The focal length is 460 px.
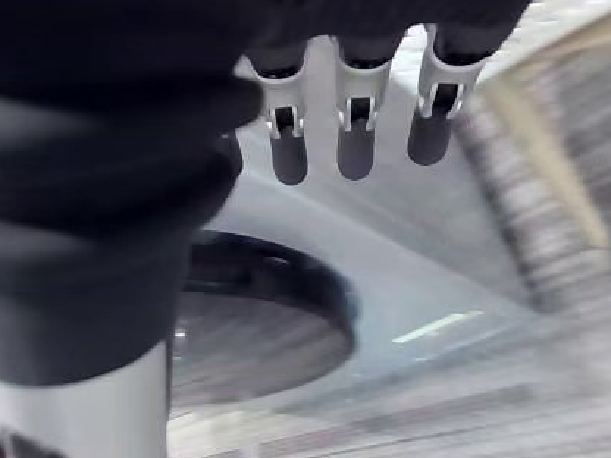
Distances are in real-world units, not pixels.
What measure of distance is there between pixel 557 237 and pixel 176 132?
1.935 feet

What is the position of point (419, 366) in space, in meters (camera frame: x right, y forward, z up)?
(0.155, 0.643, -0.189)

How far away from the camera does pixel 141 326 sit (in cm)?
7.4

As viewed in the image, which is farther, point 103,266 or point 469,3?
point 469,3

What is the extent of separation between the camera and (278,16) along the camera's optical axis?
0.218 ft

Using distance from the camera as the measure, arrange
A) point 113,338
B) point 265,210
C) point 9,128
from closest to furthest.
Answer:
point 9,128 < point 113,338 < point 265,210

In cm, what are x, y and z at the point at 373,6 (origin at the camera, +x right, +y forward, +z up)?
(1.1, 8.1, 3.7)

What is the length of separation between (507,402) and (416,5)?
574 mm

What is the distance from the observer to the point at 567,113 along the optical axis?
58.8cm

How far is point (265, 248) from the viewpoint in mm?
332

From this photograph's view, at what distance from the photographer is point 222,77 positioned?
0.064 meters

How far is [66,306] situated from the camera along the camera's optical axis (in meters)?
0.064

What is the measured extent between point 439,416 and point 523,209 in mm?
284

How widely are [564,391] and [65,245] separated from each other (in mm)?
583

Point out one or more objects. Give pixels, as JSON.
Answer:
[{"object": "washer door", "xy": [254, 323]}]

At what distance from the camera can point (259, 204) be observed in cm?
30.0

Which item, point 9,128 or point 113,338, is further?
point 113,338

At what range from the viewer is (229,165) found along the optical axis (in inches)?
2.89
